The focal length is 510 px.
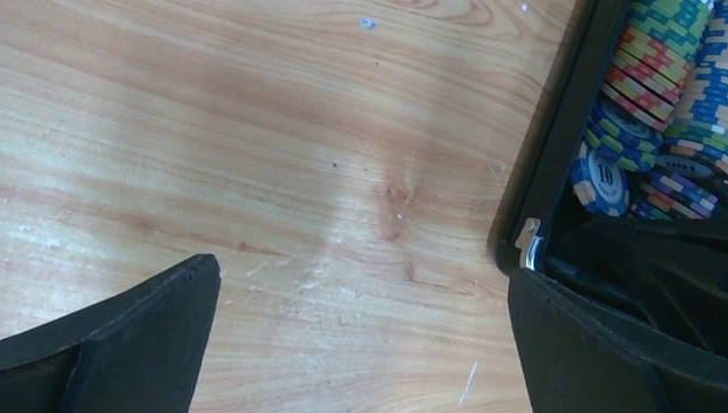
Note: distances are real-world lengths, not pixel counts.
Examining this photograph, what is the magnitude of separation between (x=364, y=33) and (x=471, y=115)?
64 mm

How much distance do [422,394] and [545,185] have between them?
4.45 inches

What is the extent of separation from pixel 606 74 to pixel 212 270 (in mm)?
192

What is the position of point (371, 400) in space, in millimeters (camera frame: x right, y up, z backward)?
(3, -89, -231)

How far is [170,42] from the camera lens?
7.52 inches

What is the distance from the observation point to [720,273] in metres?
0.164

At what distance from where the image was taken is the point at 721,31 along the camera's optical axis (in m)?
0.242

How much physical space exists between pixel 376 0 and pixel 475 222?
0.111 m

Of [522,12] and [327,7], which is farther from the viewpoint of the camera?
[522,12]

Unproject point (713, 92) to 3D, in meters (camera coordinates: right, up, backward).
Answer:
(0.165, 0.054, -0.236)

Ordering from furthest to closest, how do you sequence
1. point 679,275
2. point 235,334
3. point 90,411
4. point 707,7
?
point 707,7, point 235,334, point 679,275, point 90,411

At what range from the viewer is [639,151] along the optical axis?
0.228 meters

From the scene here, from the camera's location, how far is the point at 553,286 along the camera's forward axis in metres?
0.119

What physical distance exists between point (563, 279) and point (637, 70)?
9.9cm

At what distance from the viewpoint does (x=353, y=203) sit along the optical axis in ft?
0.727

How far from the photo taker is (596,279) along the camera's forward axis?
0.224 meters

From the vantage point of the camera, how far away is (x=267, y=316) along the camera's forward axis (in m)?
0.211

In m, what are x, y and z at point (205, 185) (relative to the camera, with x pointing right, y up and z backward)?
(-0.062, 0.008, -0.199)

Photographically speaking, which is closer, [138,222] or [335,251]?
[138,222]

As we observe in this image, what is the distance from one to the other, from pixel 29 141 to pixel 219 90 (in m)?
0.069

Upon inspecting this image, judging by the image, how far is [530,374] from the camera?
0.127 m

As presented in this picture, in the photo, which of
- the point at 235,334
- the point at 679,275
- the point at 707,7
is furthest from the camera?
the point at 707,7

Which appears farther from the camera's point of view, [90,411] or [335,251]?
[335,251]
